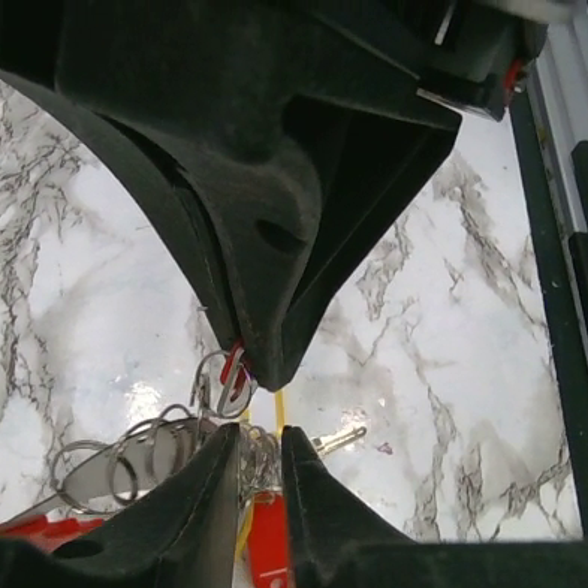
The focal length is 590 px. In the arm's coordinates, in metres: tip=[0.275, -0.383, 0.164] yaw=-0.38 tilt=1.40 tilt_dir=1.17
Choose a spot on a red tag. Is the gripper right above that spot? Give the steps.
Red tag: at (270, 522)
Going straight down, the gripper lands at: (230, 560)
Gap right in the picture ≈ 0.017 m
Gap up in the picture ≈ 0.014 m
Picture right, in the arm's axes = (cos(yaw), sin(yaw)) = (cos(-0.38), sin(-0.38)) = (0.929, -0.371)
Picture up, in the arm's axes = (-sin(yaw), cos(yaw)) = (0.371, 0.929)
Move = gap right × picture right + gap up × picture up = 0.017 × (0.929, -0.371) + 0.014 × (0.371, 0.929) = (0.021, 0.007) m
New position = tip + move = (0.275, -0.383) + (0.021, 0.007) = (0.296, -0.376) m
Length of the move = √(0.021² + 0.007²) = 0.022 m
Lined up (within 0.02 m)? 0.022 ≥ 0.02, so no
